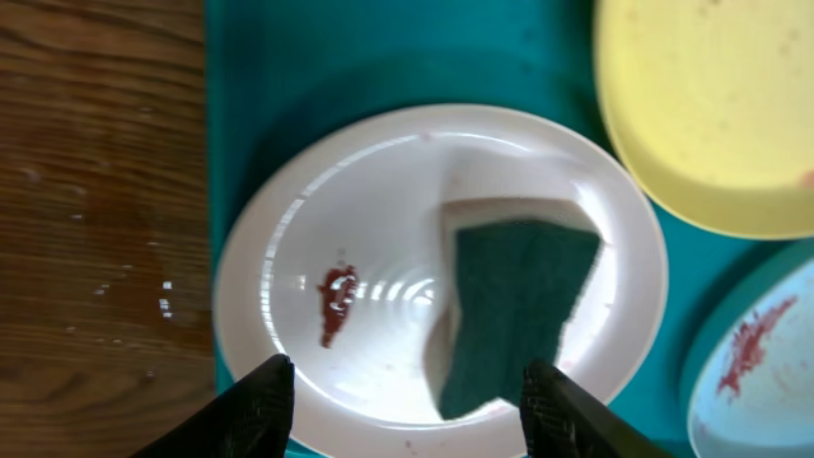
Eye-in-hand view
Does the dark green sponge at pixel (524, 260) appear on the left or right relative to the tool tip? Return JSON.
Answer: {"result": "right"}
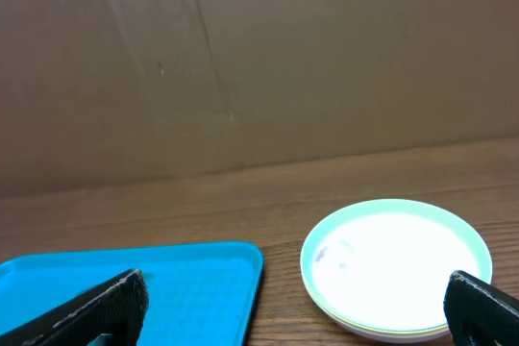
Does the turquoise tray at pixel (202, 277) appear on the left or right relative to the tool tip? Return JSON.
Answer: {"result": "left"}
